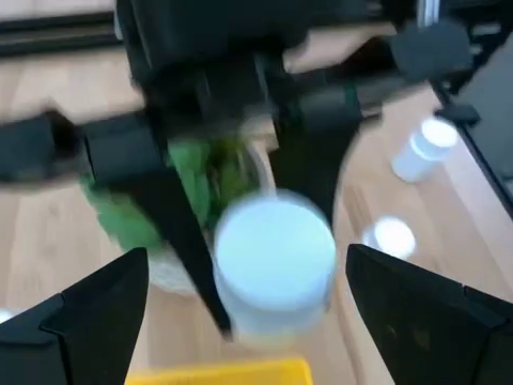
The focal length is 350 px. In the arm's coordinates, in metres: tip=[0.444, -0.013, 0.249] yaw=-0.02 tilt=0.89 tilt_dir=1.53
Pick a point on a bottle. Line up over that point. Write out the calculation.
Bottle: at (432, 140)
Going straight down, the gripper lands at: (245, 258)
Offset right in the picture ≈ 0.229 m
Offset up in the picture ≈ 0.203 m
Picture right, in the arm's axes = (cos(yaw), sin(yaw)) = (cos(-0.02), sin(-0.02)) = (1.000, -0.020)
Picture up, in the arm's axes = (-sin(yaw), cos(yaw)) = (0.020, 1.000)
Move = offset right * picture right + offset up * picture up = 0.229 * (1.000, -0.020) + 0.203 * (0.020, 1.000) = (0.233, 0.198) m
New position = tip + move = (0.444, -0.013) + (0.233, 0.198) = (0.677, 0.185) m
Distance to move = sqrt(0.233^2 + 0.198^2) = 0.306 m
Lined up already (within 0.02 m)? 0.306 >= 0.02, so no
